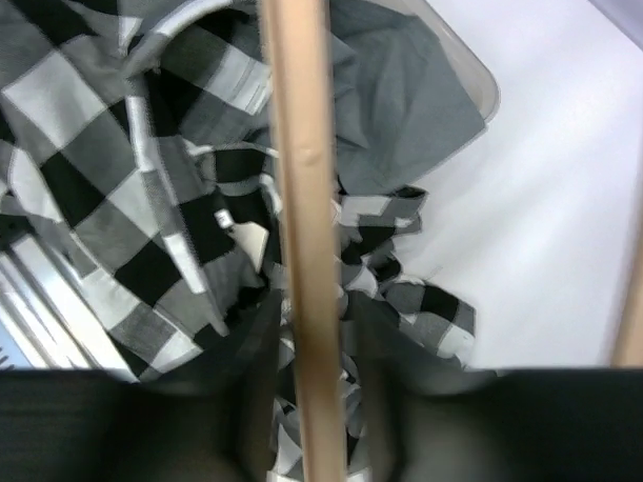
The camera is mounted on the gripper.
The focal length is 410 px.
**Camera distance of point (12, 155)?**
Around 27.4 cm.

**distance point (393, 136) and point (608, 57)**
Just about 39.1 cm.

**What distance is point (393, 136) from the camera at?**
Roughly 36.6 cm from the viewpoint.

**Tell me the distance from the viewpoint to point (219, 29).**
Its depth is about 26.1 cm.

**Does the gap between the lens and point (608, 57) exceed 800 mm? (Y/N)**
N

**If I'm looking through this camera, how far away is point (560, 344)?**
That's 44.9 cm.

